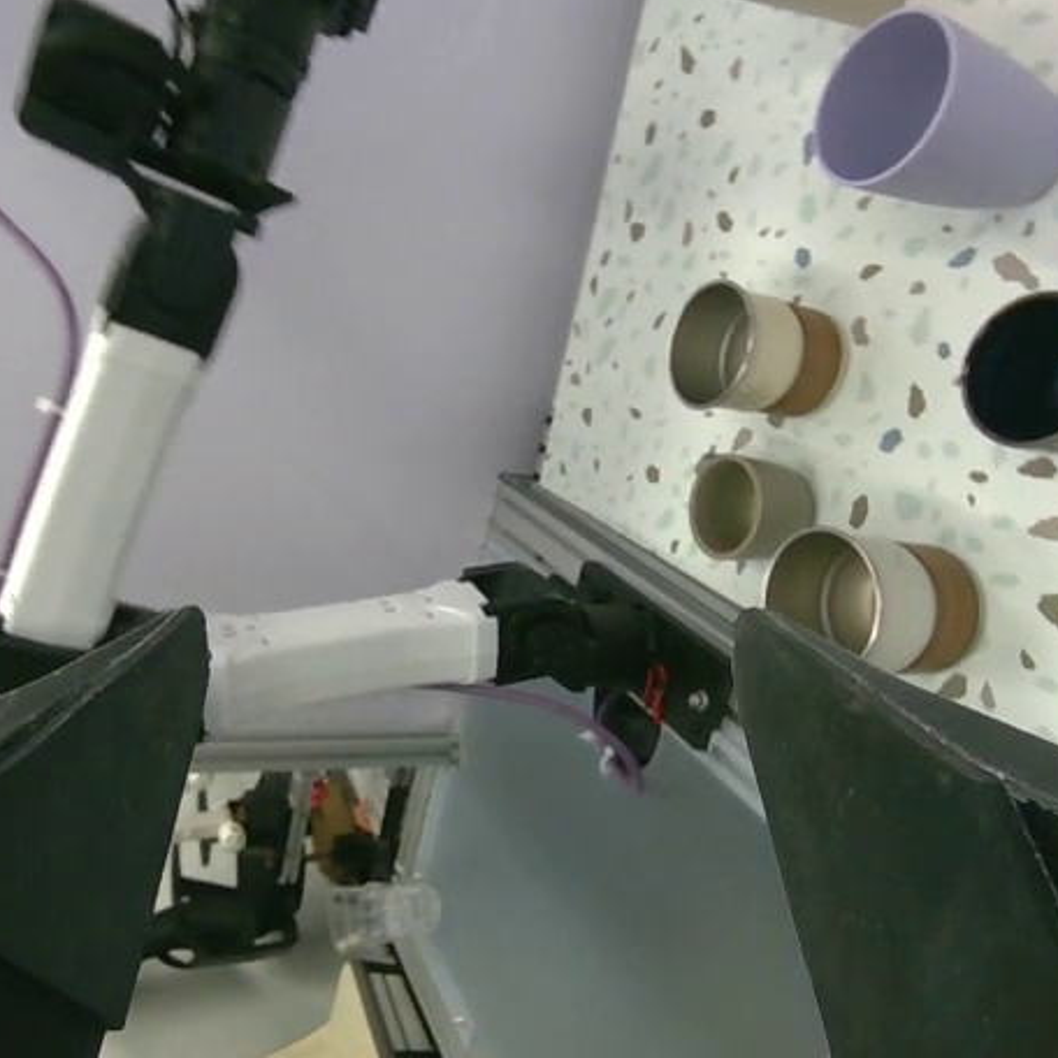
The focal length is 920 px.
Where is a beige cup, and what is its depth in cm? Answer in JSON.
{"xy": [901, 604], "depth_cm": 42.7}
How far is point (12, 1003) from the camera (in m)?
0.090
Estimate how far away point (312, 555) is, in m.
0.881
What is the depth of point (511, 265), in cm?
86.7
